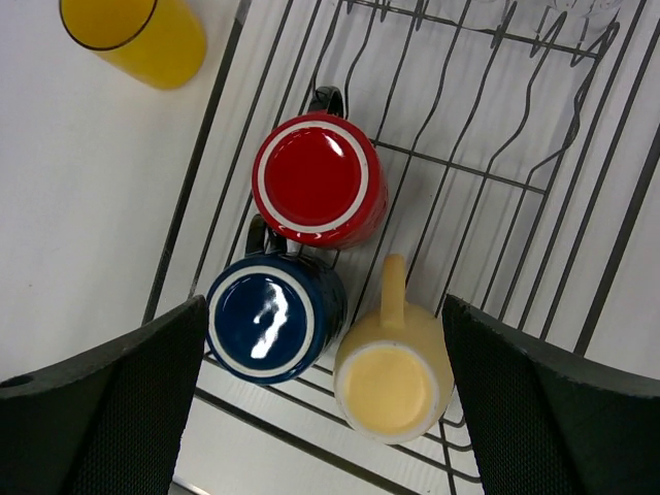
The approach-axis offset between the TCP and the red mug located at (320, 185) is 10.9 centimeters.
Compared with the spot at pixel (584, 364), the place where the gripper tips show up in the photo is higher.
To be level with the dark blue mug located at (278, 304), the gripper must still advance 5.5 centimeters.
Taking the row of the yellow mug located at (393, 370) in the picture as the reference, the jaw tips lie above it.
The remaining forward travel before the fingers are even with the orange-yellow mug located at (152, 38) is 25.1 centimeters.
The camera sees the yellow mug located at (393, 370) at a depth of 21.8 centimeters.
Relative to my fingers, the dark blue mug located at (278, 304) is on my left.
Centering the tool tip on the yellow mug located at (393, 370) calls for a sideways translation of 3.7 centimeters to the right.
